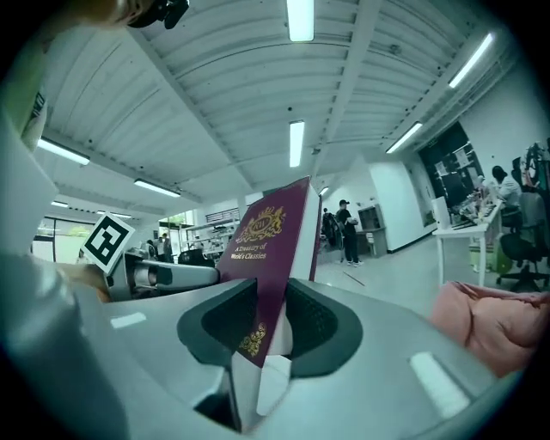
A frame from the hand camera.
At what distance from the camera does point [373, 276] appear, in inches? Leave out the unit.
75.0

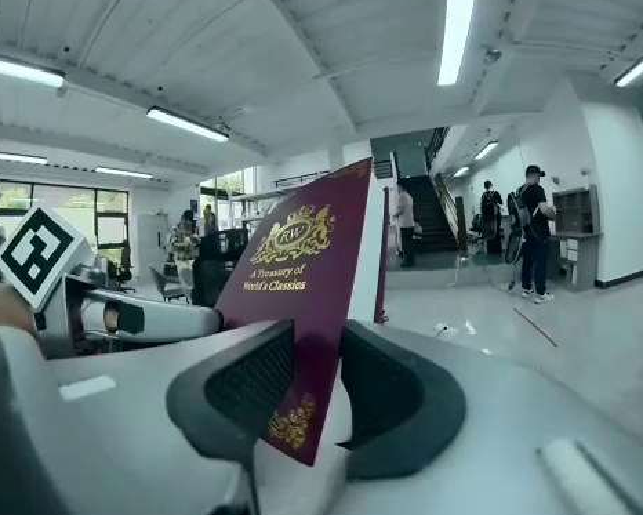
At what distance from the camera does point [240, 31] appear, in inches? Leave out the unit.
41.5

